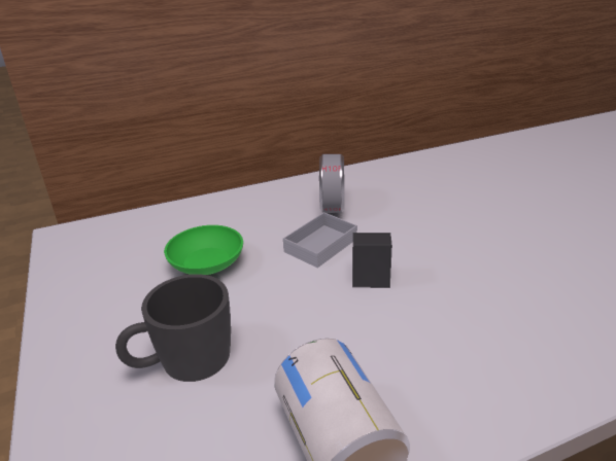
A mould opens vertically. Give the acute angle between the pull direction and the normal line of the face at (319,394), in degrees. ~25 deg.
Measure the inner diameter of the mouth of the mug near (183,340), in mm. ~71 millimetres.
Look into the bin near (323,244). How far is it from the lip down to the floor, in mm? ~20 millimetres.
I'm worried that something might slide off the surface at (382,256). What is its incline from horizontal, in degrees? ~90 deg.
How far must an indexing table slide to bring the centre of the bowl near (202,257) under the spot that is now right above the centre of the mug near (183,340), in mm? ~159 millimetres.
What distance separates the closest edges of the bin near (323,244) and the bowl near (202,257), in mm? ~51 millimetres.
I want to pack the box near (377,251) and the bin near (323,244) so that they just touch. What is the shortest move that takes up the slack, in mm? ~42 millimetres.
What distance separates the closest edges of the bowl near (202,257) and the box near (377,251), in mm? ~137 millimetres.
